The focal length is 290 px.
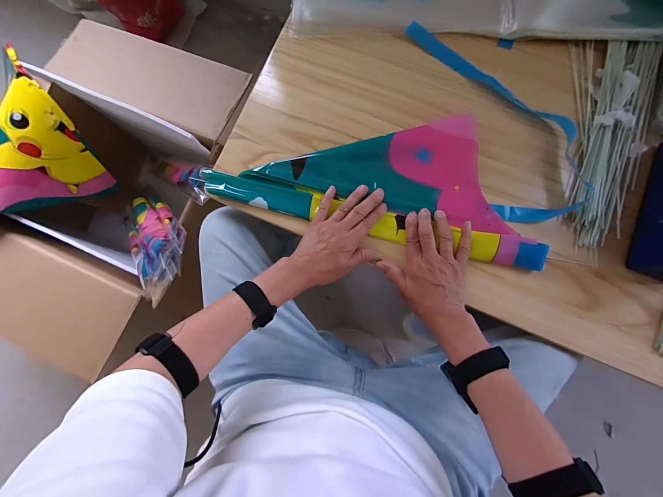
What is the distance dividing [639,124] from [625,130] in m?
0.03

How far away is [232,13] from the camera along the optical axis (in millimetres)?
1090

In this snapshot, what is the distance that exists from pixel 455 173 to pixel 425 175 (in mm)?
45

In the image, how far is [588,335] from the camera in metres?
0.40

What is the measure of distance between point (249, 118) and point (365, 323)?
2.271 ft

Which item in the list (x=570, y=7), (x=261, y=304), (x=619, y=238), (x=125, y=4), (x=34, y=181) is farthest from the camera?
(x=125, y=4)

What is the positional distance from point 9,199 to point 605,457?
6.450ft

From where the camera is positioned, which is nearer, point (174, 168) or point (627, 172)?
point (627, 172)

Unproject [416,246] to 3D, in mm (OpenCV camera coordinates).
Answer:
(125, -2, 425)

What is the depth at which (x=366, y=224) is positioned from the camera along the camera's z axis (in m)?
0.43

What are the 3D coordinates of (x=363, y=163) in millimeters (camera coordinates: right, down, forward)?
(51, -137, 463)

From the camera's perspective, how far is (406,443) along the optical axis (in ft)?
1.08

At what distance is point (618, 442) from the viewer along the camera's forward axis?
100.4 centimetres

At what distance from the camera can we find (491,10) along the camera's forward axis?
47.7 cm

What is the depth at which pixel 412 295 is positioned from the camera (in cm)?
41.6

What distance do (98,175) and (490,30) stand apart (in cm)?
99.8

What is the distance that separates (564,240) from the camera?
0.44 metres

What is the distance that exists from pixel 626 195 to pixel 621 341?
20.9 cm

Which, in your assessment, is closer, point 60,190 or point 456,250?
point 456,250

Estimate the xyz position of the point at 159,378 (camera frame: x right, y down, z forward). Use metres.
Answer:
(-0.157, 0.119, 0.262)

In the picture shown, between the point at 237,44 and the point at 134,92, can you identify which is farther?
the point at 237,44

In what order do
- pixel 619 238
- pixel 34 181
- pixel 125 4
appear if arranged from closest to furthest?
pixel 619 238 < pixel 34 181 < pixel 125 4

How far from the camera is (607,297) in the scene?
41.5 centimetres
